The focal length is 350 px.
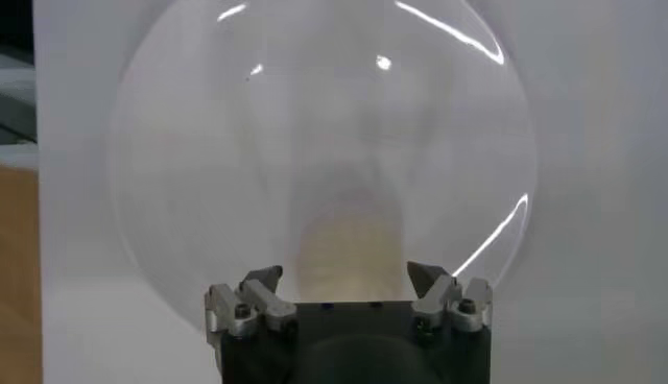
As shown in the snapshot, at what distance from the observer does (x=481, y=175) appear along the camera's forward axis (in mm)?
280

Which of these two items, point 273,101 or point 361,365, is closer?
point 361,365

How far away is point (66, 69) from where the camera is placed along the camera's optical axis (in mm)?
271

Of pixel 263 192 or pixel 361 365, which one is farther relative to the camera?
pixel 263 192

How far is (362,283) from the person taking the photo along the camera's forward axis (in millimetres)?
275

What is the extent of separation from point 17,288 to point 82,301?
1.031 meters

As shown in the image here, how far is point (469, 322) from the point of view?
14.5cm

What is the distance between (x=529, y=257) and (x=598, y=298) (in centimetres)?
7.1

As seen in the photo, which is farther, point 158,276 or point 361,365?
point 158,276

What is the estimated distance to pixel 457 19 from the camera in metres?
0.270

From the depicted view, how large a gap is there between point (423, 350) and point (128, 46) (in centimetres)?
30.6

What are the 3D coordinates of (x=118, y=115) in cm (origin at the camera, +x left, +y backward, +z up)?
(15.7, -24.5, 5.9)

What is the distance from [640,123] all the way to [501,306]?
7.96 inches

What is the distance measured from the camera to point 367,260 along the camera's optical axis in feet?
0.904

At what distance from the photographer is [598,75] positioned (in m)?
0.297

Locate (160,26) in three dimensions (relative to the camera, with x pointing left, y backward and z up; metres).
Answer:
(0.129, -0.249, 0.125)

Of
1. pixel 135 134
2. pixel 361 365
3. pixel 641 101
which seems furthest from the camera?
pixel 641 101

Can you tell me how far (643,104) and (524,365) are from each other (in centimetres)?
24.9

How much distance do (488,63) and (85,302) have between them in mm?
368

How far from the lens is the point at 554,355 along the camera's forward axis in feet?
0.928

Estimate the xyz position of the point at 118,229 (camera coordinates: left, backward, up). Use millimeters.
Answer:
(166, -260, -24)

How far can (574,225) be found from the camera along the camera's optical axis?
0.289 m

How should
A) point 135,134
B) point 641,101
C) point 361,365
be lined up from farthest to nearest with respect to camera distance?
point 641,101 → point 135,134 → point 361,365
